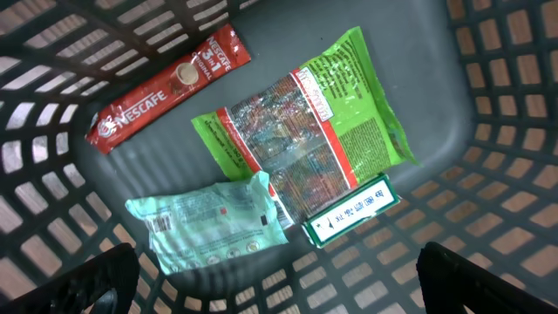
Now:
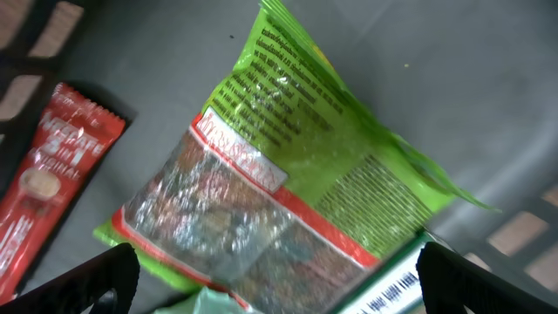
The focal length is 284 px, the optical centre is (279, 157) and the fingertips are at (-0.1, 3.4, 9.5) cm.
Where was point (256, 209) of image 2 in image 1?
[309, 130]
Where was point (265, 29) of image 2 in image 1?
[347, 40]
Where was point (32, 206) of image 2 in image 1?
[170, 87]
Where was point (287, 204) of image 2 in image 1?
[326, 131]
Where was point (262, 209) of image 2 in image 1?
[312, 131]
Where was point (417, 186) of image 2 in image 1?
[388, 144]
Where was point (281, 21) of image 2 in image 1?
[356, 40]
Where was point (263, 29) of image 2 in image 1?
[346, 40]
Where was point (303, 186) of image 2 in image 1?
[338, 124]
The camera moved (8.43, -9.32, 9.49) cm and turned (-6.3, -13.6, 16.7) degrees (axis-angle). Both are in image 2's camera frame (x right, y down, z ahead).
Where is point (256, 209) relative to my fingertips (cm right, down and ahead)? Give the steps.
Same point in image 1: (309, 130)
Lens distortion: small
Corrected for the turn = (309, 130) rotated by (6.3, 13.6, -16.7) degrees = (366, 78)
Parallax in y = 78 - 209 = -131 px
Pixels from centre = 78 - 157 = -79 px
Depth = (focal length × move down - pixels from centre × move ahead) / parallax = (284 × (-9.32) - (-79) × 9.49) / (-131) = (-2646.88 - (-749.71)) / (-131) = -1897.17 / (-131) = 14.5 cm
Right of the camera = (x - centre x) × depth / focal length = (256 - 279) × 14.5 / 284 = -1.2 cm
Down from the camera = (y - centre y) × depth / focal length = (209 - 157) × 14.5 / 284 = 2.7 cm
Offset = (right, down, depth) - fingertips = (-1.2, 2.7, 14.5) - (-0.1, 3.4, 9.5) = (-1.1, -0.7, 5.0) cm
Between the fingers? no
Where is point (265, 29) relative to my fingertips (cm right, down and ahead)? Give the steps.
Same point in image 1: (347, 40)
Lens distortion: small
Corrected for the turn = (347, 40) rotated by (6.3, 13.6, -16.7) degrees = (381, -37)
Parallax in x = 381 - 265 = 116 px
Pixels from centre = 381 - 279 = 102 px
Depth = (focal length × move right - pixels from centre × move ahead) / parallax = (284 × 8.43 - 102 × 9.49) / 116 = (2394.12 - 967.98) / 116 = 1426.14 / 116 = 12.3 cm
Right of the camera = (x - centre x) × depth / focal length = (265 - 279) × 12.3 / 284 = -0.6 cm
Down from the camera = (y - centre y) × depth / focal length = (29 - 157) × 12.3 / 284 = -5.5 cm
Offset = (right, down, depth) - fingertips = (-0.6, -5.5, 12.3) - (-0.1, 3.4, 9.5) = (-0.5, -8.9, 2.8) cm
Between the fingers? no
